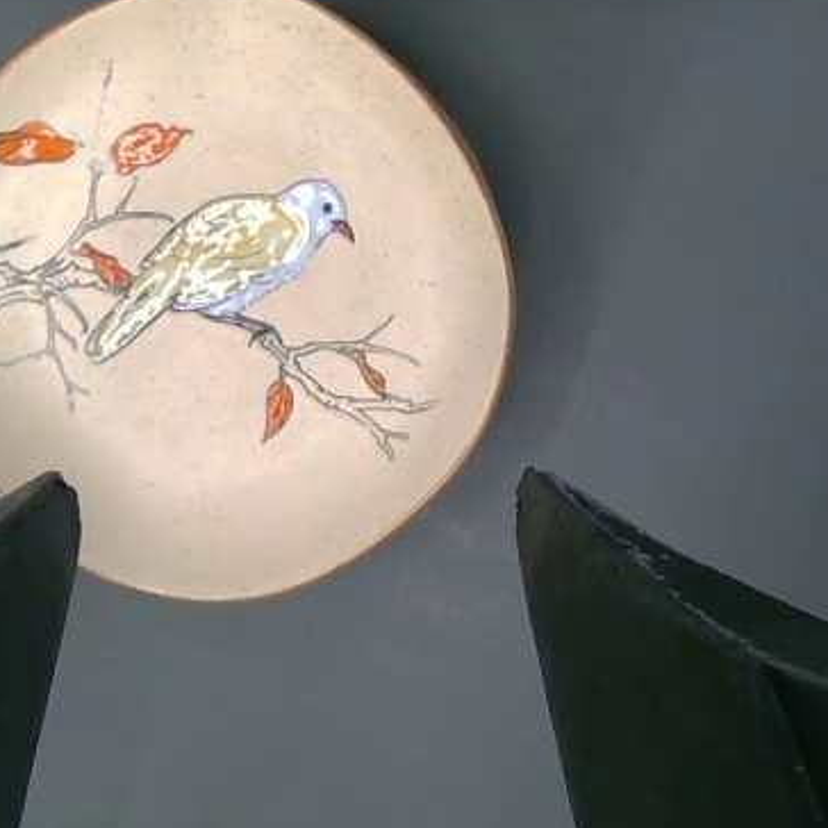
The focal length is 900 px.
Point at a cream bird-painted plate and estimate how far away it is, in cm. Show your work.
Pixel: (210, 265)
Opposite edges: (21, 55), (399, 527)
Size in pixels = sqrt((399 - 21)^2 + (527 - 55)^2) = 605 px
True size: about 19.7 cm
Depth = focal length * true size / size in pixels = 900 * 19.7 / 605 = 29.3 cm
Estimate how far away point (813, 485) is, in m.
0.308
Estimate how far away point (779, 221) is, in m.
0.297
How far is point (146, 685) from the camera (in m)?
0.356
